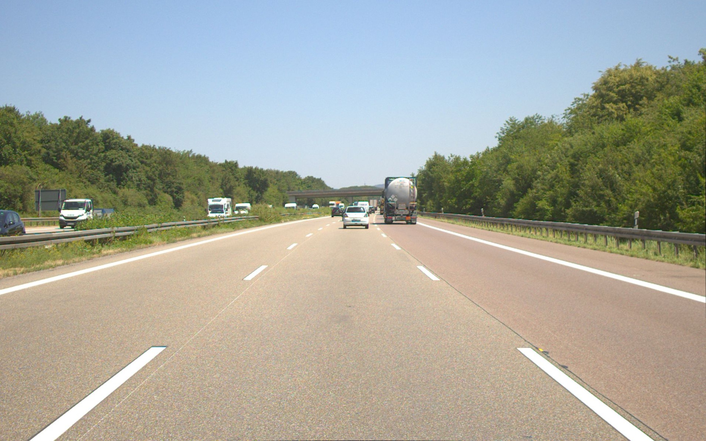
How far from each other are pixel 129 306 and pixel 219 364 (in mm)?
6755

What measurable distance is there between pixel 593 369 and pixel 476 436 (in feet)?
11.7

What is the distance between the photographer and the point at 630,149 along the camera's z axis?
245 feet

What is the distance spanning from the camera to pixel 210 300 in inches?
763

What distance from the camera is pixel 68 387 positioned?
10.3 m

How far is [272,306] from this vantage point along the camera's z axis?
60.6ft

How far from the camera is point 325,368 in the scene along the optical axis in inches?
456

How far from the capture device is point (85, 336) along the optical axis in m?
14.3

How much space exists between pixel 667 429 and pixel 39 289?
15294 mm

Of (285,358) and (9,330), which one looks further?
(9,330)

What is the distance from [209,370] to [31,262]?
20.1 metres

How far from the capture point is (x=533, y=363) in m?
12.0

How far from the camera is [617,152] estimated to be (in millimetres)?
75664

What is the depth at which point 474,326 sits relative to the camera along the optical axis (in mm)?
15554

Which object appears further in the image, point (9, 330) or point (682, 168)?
point (682, 168)

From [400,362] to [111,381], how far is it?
289 centimetres

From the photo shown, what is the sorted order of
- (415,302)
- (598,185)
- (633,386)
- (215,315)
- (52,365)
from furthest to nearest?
1. (598,185)
2. (415,302)
3. (215,315)
4. (52,365)
5. (633,386)

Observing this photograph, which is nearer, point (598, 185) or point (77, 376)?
point (77, 376)

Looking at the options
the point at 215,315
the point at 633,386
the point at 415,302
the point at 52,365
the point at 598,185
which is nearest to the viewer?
the point at 633,386

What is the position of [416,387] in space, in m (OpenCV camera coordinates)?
(0.55, 1.43, 10.58)

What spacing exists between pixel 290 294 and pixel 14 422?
1212 cm

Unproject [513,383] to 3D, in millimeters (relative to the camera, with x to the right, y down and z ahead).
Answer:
(1391, 1416, 10728)

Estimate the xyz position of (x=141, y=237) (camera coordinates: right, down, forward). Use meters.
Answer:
(-7.66, 0.79, 46.07)
